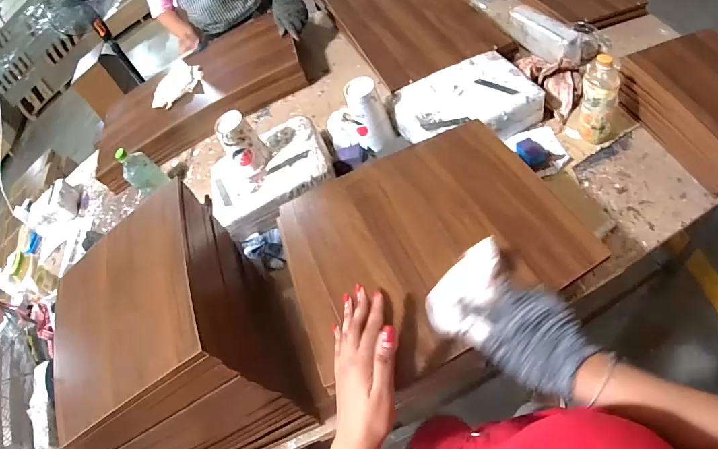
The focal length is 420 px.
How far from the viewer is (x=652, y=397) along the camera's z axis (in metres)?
0.293

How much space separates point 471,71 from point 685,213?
54.9cm

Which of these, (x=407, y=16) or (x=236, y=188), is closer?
(x=236, y=188)

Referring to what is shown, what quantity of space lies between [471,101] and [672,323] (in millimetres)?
1274

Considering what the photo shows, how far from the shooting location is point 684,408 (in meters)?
0.269

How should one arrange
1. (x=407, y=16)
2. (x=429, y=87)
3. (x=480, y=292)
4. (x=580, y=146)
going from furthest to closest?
(x=407, y=16) → (x=429, y=87) → (x=580, y=146) → (x=480, y=292)

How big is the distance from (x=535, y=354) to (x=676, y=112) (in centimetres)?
61.5

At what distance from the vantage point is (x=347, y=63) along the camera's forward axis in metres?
1.133

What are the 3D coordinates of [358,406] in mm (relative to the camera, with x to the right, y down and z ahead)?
(-7, 183, 394)

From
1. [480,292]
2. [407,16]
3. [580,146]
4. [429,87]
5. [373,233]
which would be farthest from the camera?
[407,16]

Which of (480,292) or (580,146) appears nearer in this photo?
(480,292)

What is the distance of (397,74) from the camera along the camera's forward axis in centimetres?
94.1

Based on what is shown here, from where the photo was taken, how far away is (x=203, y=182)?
111.2 centimetres

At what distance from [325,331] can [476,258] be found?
0.213 metres

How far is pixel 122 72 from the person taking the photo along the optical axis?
203.0 centimetres

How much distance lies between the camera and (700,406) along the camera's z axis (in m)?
0.263

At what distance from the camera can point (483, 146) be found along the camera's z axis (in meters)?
0.595

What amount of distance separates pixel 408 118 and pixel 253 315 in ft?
1.606

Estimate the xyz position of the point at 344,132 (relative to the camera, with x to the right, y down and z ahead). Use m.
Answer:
(-0.037, -0.213, 0.955)

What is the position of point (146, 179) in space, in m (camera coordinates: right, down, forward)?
(-0.611, -0.129, 1.061)

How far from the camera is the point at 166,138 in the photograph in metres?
1.111

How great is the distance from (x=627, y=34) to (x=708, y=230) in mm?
1077
